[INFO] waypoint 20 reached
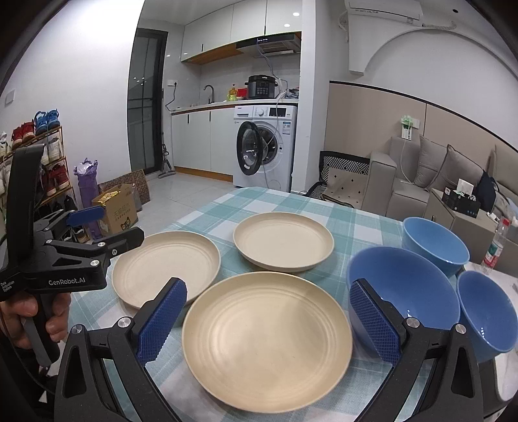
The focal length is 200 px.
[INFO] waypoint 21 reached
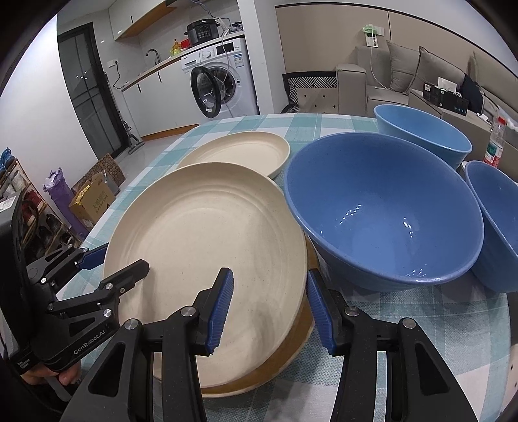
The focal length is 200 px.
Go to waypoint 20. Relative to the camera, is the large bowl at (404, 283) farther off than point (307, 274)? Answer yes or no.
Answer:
No
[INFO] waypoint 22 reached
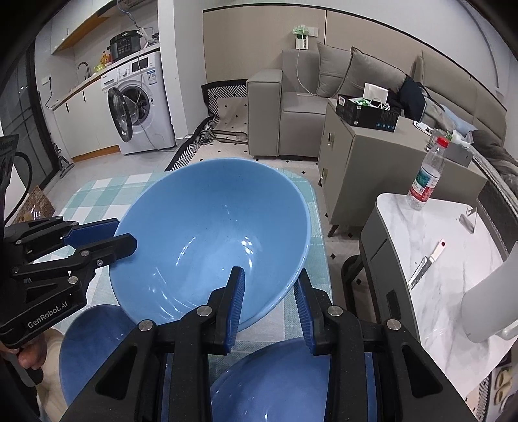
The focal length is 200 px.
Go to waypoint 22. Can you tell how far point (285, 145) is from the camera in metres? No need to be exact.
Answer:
Its depth is about 1.15 metres.
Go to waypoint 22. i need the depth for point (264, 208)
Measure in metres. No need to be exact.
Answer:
I'd say 0.19 metres.
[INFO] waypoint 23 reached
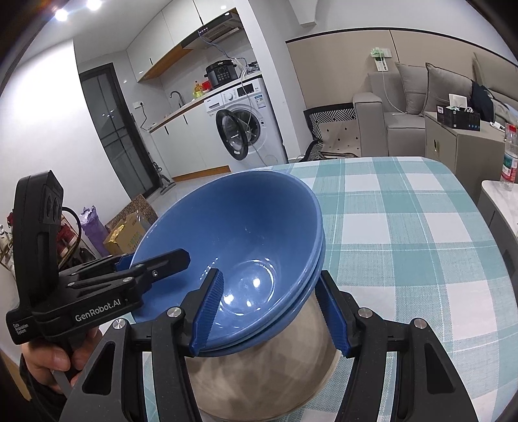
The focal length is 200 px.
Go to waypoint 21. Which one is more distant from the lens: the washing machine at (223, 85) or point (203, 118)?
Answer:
Point (203, 118), it's more distant.
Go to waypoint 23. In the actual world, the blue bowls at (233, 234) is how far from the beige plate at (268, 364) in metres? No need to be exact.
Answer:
I'd say 0.14 metres.
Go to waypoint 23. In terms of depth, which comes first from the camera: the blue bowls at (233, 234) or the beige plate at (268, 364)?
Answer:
It looks like the beige plate is nearer.
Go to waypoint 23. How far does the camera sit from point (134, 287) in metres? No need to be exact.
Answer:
The depth is 0.10 metres.
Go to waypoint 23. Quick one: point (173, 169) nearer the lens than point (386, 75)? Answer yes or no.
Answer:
No
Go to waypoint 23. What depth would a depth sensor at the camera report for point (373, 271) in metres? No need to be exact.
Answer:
The depth is 0.23 metres.
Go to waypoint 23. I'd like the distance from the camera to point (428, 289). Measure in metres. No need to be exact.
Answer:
Close to 0.17 metres.
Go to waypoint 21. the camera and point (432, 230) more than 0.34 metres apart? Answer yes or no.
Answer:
No
